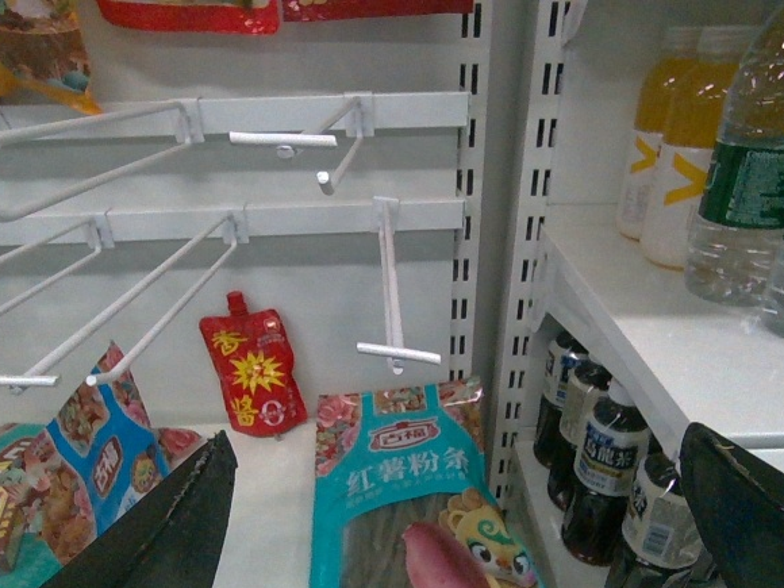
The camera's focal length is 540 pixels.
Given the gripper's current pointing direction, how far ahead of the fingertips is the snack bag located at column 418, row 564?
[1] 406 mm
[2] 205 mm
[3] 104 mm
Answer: 2
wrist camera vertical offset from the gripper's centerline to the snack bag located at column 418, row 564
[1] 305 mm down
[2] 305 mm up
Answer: 1
